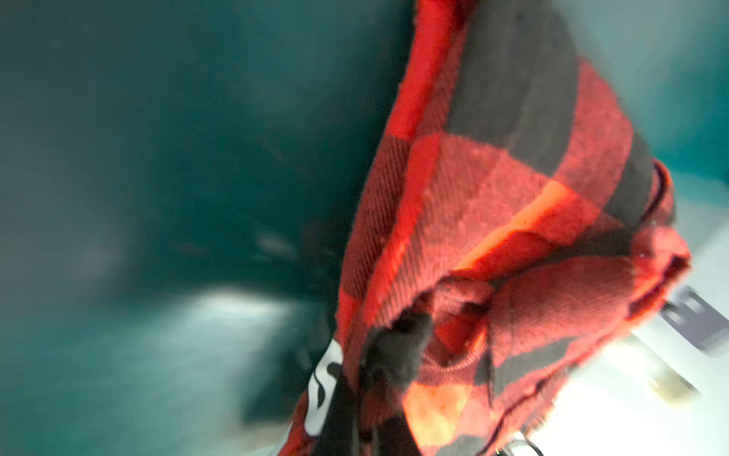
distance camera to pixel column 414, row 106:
61 mm.
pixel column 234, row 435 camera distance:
116 mm.
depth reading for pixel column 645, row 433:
516 mm.
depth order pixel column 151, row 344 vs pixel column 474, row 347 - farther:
Pixel column 474, row 347.
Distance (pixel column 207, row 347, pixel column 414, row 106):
93 mm.
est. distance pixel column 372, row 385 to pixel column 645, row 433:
809 mm.
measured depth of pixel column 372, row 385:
69 mm.
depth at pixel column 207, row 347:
83 mm.
